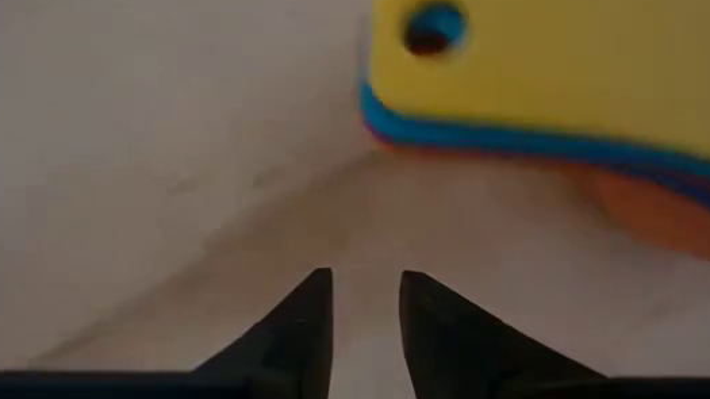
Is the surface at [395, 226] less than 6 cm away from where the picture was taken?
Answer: No.
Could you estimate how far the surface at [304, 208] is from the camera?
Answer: ~12.9 cm.
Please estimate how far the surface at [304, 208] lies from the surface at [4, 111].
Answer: ~9.0 cm.
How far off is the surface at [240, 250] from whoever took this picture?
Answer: ~12.7 cm.
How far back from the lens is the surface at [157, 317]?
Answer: ~12.6 cm.
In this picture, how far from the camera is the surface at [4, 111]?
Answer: ~11.9 cm.
